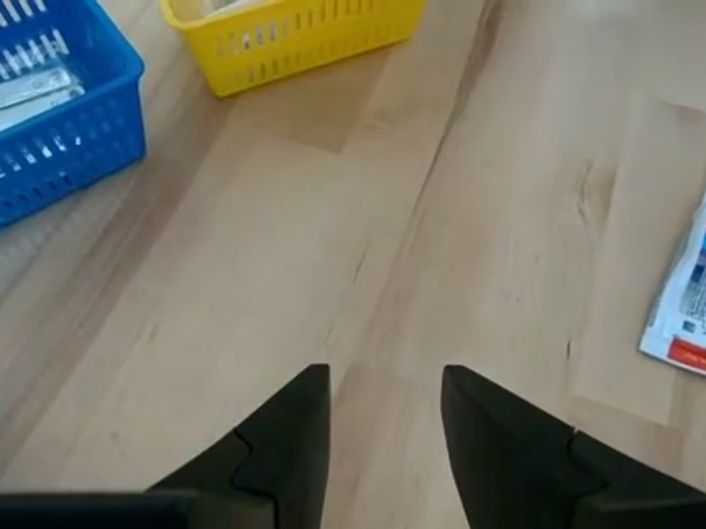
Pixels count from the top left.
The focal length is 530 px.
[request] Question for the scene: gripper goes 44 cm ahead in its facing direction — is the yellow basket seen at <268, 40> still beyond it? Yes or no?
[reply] No.
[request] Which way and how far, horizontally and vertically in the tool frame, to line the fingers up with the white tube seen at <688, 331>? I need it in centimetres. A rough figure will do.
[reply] Right by 14 cm / down by 4 cm.
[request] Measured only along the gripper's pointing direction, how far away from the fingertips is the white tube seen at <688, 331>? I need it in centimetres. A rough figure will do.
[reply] 12 cm.
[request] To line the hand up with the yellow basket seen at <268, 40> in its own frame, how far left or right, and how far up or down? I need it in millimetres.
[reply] Left by 48 mm / up by 88 mm.
